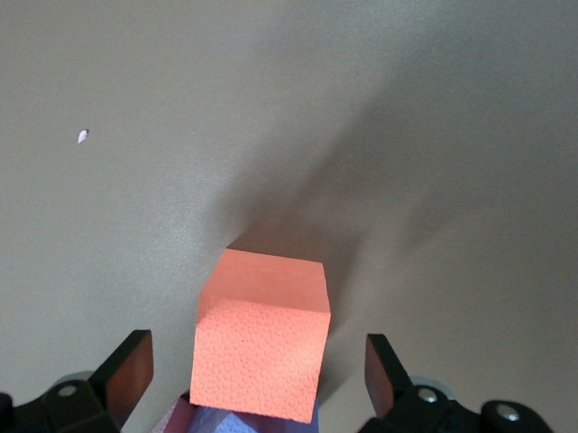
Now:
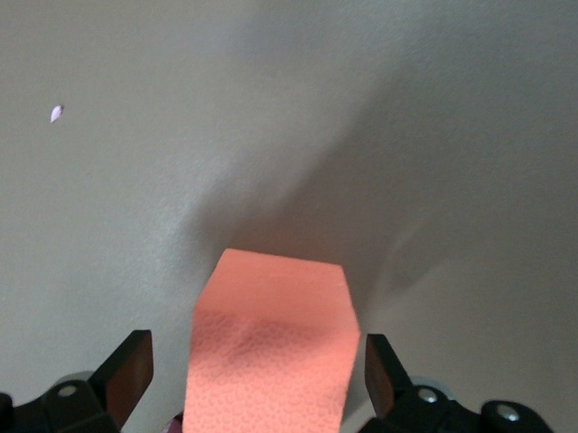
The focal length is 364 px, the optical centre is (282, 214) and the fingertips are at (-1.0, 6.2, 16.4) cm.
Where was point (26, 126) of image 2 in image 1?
[56, 146]
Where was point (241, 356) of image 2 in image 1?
[236, 333]
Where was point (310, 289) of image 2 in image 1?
[294, 281]
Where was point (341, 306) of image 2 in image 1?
[319, 293]
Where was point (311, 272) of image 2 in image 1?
[296, 268]
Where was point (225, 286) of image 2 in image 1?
[224, 278]
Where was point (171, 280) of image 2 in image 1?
[178, 276]
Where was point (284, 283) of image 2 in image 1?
[273, 276]
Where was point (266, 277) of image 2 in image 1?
[258, 272]
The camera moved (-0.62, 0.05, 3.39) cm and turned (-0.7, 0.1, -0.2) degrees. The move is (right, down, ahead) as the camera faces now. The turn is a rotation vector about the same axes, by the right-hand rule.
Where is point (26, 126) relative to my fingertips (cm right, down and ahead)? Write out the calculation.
Same point in image 1: (56, 146)
Lens distortion: small
Corrected for the turn = (56, 146) rotated by (0.7, -0.1, 0.2) degrees = (55, 141)
Shift in x = 55 − 26 = 29 px
Pixels from centre = 55 − 282 = -227 px
Depth = (focal length × move right − pixels from centre × move ahead) / shift = (364 × (-0.62) − (-227) × 3.39) / 29 = (-225.68 − (-769.53)) / 29 = 543.85 / 29 = 18.8 cm
Right of the camera ≈ -13.4 cm
Down from the camera ≈ -4.6 cm
From the fingertips = (right, down, depth) − fingertips = (-13.4, -4.6, 18.8) − (-1.0, 6.2, 16.4) = (-12.4, -10.8, 2.4) cm
Would closing now pinch that exact spot? no
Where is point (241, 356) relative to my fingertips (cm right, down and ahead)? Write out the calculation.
Same point in image 1: (236, 333)
Lens distortion: small
Corrected for the turn = (236, 333) rotated by (0.7, -0.1, 0.2) degrees = (235, 328)
Shift in y = 328 − 356 = -28 px
Pixels from centre = 328 − 214 = 114 px
Depth = (focal length × move down − pixels from centre × move ahead) / shift = (364 × 0.05 − 114 × 3.39) / (-28) = (18.2 − 386.46) / (-28) = -368.26 / (-28) = 13.2 cm
Right of the camera = (x − centre x) × depth / focal length = (241 − 282) × 13.2 / 364 = -1.5 cm
Down from the camera = (y − centre y) × depth / focal length = (356 − 214) × 13.2 / 364 = 5.1 cm
From the fingertips = (right, down, depth) − fingertips = (-1.5, 5.1, 13.2) − (-1.0, 6.2, 16.4) = (-0.5, -1.1, -3.2) cm
Would closing now pinch that exact spot? maybe
